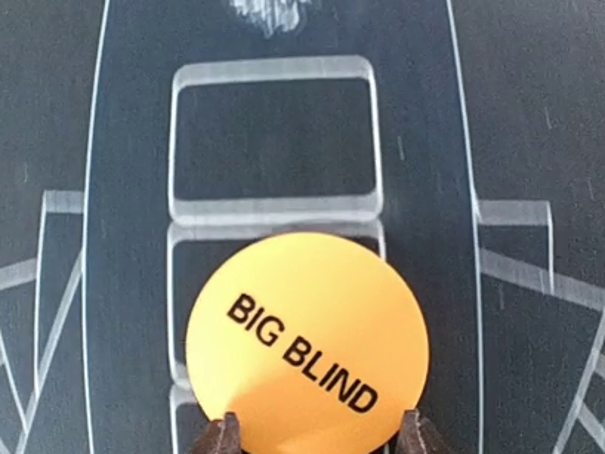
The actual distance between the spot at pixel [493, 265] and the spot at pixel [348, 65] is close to 5.4 cm.
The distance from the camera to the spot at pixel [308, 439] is 9.5 cm.
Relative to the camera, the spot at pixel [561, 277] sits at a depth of 10.1 cm.
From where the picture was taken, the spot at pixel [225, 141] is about 10.9 cm away.
